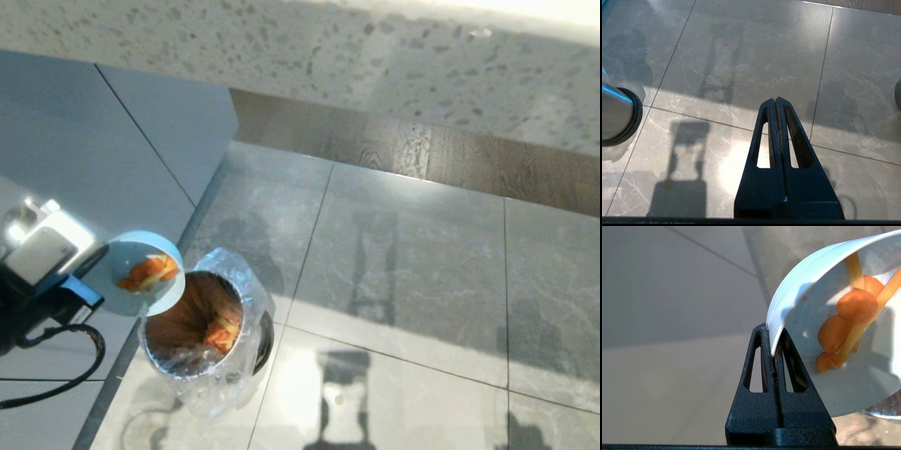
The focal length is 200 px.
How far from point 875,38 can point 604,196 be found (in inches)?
44.03

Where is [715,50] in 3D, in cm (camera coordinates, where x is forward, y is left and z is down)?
(79.5, 14.3, -24.5)

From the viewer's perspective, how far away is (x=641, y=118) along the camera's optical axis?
29.14 inches

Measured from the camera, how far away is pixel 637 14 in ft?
2.876

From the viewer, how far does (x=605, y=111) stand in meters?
0.615

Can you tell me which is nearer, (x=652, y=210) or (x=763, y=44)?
(x=652, y=210)

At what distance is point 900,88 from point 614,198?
1.024 metres

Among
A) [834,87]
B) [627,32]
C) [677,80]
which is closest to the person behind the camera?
[834,87]

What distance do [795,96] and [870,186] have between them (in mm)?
373

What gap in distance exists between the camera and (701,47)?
80.4cm

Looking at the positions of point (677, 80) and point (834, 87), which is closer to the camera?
point (834, 87)

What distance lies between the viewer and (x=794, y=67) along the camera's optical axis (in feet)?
2.433

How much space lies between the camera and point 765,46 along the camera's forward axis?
78.0cm

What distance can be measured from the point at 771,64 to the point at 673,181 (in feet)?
1.767

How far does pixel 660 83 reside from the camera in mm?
774

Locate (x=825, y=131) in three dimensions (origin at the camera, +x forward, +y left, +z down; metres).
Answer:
(0.657, -0.246, 0.066)

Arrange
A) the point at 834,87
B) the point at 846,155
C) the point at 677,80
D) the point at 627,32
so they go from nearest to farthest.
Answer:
the point at 846,155 → the point at 834,87 → the point at 677,80 → the point at 627,32

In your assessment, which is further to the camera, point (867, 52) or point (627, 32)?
point (627, 32)

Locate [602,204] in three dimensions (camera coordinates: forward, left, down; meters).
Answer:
(0.663, 0.486, 0.304)

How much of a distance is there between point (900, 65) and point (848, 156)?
39.8 centimetres

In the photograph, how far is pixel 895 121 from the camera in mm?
643

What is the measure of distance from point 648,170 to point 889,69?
0.919 m

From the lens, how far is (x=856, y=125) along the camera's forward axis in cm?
65.1
